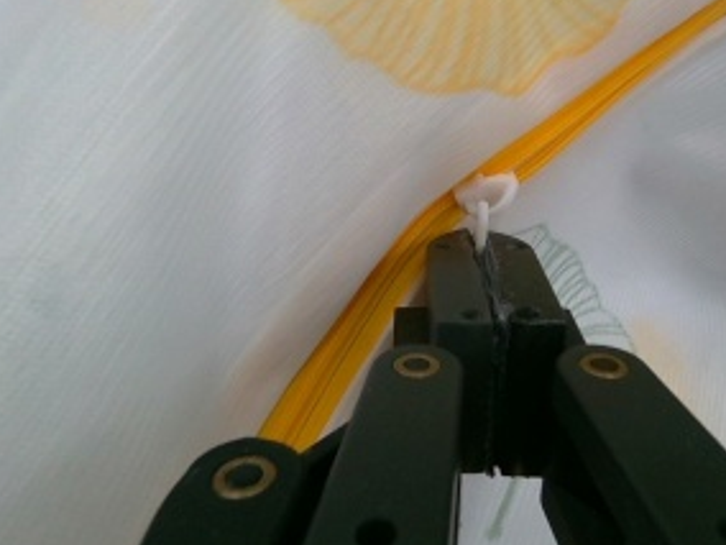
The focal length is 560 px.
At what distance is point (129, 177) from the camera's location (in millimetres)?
93

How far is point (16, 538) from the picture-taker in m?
0.087

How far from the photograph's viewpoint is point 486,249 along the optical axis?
0.324 ft

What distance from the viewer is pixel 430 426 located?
61 mm

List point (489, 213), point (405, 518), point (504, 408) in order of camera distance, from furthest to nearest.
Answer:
point (489, 213), point (504, 408), point (405, 518)

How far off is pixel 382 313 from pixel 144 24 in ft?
0.231

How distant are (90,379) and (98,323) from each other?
0.45 inches

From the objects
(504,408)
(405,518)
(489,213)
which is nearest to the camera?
(405,518)

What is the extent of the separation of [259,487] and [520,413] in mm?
41

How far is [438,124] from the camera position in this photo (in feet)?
0.317

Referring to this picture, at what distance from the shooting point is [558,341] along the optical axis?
0.254 feet

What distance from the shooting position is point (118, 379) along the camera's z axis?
96mm

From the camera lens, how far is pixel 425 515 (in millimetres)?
50

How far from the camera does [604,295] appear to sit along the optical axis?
12.4 centimetres

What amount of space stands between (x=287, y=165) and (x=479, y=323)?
0.039m

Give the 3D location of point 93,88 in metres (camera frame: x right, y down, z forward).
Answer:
(-0.048, -0.033, 0.104)

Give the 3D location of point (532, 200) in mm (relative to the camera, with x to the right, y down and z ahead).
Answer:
(36, -15, 115)

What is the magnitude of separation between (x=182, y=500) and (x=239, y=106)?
6.8 cm

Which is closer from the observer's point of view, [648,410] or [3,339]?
[648,410]

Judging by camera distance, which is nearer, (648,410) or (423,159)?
(648,410)

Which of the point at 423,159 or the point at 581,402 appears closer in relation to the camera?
the point at 581,402

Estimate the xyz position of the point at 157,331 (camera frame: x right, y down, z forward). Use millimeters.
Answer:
(-32, 9, 91)
